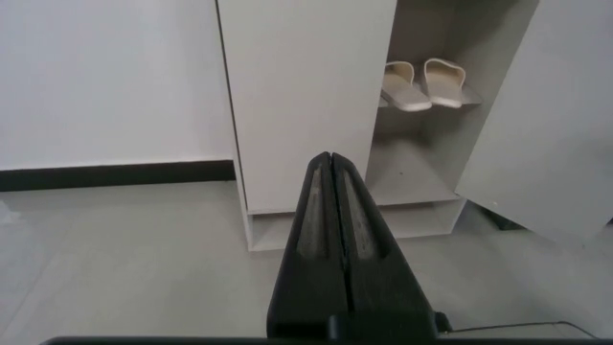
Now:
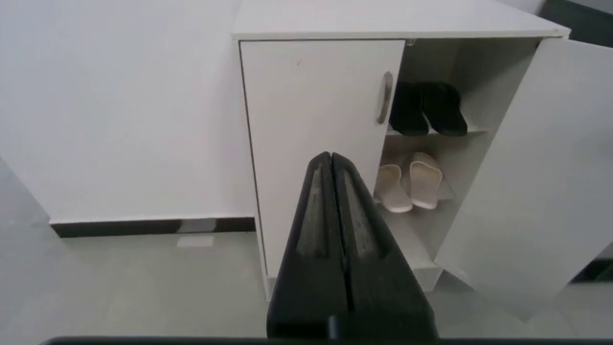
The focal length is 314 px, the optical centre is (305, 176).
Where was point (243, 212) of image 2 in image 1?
[221, 154]
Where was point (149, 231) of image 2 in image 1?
[107, 182]
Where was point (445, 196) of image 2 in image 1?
[470, 101]
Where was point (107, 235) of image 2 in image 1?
[54, 188]
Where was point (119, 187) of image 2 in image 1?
[63, 118]
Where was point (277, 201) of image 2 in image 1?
[254, 86]
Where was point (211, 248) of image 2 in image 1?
[182, 199]
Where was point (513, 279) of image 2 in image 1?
[567, 194]
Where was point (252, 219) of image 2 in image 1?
[231, 163]
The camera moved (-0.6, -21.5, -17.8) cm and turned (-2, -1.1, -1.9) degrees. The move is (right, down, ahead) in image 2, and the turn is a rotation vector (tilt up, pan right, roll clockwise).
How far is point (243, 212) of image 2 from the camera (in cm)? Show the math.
Same point in image 1: (221, 154)
Lens distortion: small
Corrected for the turn = (221, 154) rotated by (2, 1.1, 1.9) degrees = (228, 140)
Disparity in y = 140 - 212 = -72 px
Pixels from centre = 140 - 176 = -36 px
Depth = (focal length × move down - pixels from centre × move ahead) / disparity = (314 × (-21.5) - (-36) × (-17.8)) / (-72) = (-6751 - 640.8) / (-72) = -7391.8 / (-72) = 102.7 cm
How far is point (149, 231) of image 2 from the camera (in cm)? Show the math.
Same point in image 1: (107, 182)
Lens distortion: small
Corrected for the turn = (107, 182) rotated by (2, 1.1, 1.9) degrees = (115, 165)
Disparity in y = 165 - 231 = -66 px
Pixels from centre = 165 - 176 = -11 px
Depth = (focal length × move down - pixels from centre × move ahead) / disparity = (314 × (-21.5) - (-11) × (-17.8)) / (-66) = (-6751 - 195.8) / (-66) = -6946.8 / (-66) = 105.3 cm
